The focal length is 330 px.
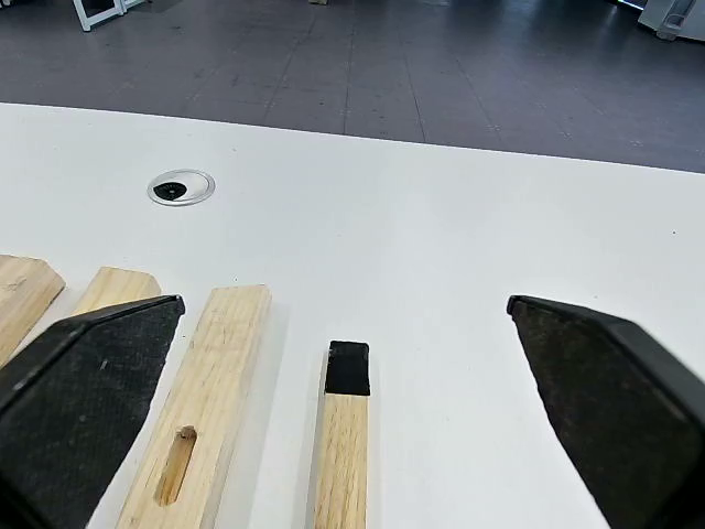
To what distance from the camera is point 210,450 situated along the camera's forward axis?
150mm

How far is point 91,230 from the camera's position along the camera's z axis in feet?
0.858

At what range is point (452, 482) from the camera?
162 mm

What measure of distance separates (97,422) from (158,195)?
0.275m

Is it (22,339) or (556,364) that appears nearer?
(556,364)

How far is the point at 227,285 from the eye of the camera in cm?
23.0

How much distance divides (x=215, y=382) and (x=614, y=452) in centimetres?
16.0

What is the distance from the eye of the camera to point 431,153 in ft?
1.210

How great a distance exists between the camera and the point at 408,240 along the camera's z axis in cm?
27.8

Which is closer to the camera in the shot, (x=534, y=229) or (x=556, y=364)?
(x=556, y=364)

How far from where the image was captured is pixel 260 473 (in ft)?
0.515

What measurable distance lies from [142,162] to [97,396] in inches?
12.95

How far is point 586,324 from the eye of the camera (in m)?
0.069

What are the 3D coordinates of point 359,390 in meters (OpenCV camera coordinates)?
(0.006, 0.057, 0.181)

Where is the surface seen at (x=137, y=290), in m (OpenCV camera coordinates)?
(-0.127, 0.003, 0.203)

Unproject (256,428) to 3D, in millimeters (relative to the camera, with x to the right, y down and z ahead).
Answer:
(-46, 72, 170)

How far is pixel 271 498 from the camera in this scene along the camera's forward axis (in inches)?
5.93

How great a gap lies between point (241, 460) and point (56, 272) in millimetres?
181

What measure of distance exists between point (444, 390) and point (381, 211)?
16.9 cm

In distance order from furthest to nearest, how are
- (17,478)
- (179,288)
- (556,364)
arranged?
1. (179,288)
2. (556,364)
3. (17,478)

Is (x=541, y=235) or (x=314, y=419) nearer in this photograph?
(x=314, y=419)

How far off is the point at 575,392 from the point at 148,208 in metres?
0.314

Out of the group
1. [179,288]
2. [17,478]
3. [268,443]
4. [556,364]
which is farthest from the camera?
[179,288]
